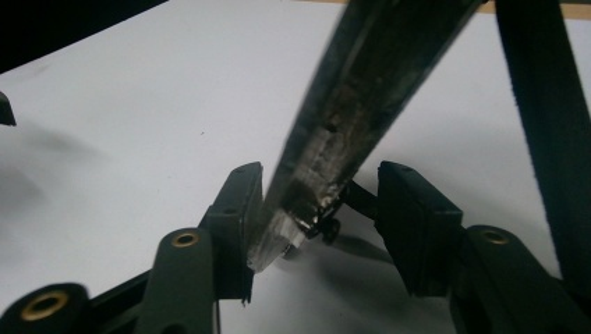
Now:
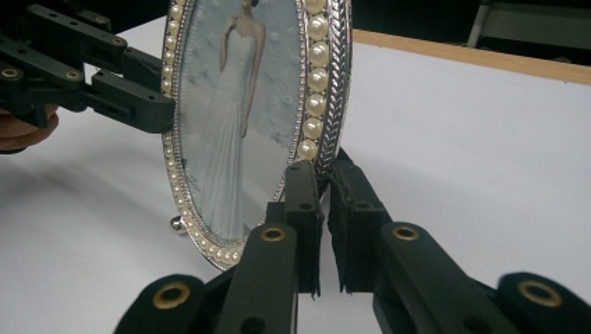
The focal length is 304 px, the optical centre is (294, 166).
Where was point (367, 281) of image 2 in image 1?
on the gripper
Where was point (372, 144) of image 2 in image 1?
[448, 131]
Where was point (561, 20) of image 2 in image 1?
out of view
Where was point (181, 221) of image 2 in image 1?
hidden
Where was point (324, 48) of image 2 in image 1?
out of view
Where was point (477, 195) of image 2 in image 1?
out of view
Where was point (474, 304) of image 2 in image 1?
on the gripper
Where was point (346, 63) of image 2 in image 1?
out of view
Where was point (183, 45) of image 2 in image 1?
out of view
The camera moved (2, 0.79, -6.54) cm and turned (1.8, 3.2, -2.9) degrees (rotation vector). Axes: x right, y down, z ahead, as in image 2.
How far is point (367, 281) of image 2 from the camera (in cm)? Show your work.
In image 1: it moves with the camera, so can't triangulate
Estimated depth ≈ 7.9 cm
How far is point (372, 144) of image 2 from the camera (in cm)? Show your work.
In image 1: (448, 131)
Lens distortion: small
Without the rotation = (448, 131) rotated by (-1.8, -3.2, 2.9) degrees = (428, 149)
Shift in x = 428 - 372 = 56 px
Pixels from centre = 428 - 294 = 134 px
Depth = (focal length · move right - pixels from centre · move ahead) / shift = (304 · 2 - 134 · (-6.54)) / 56 = (608 - (-876.36)) / 56 = 1484.36 / 56 = 26.5 cm
